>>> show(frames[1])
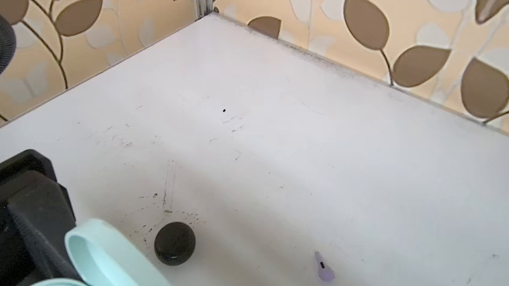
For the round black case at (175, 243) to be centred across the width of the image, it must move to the right.
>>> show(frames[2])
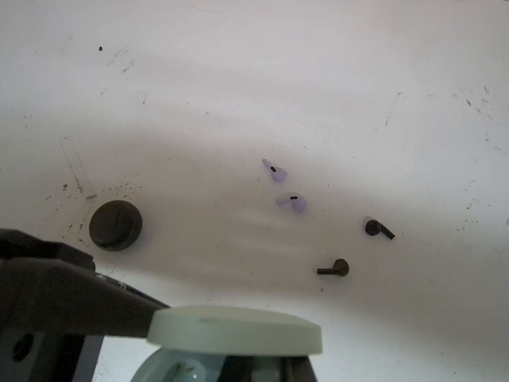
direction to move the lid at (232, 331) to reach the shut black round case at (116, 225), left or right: left
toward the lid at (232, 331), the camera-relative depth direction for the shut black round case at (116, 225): closer
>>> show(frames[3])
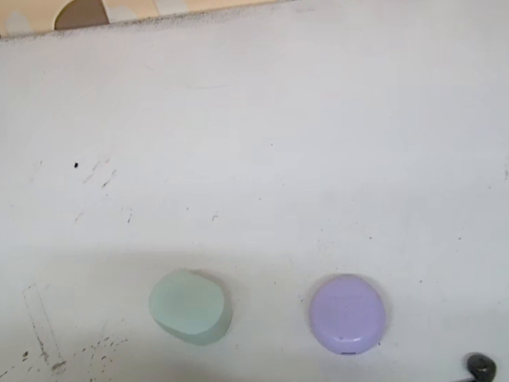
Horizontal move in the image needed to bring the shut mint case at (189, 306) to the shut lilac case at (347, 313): right.
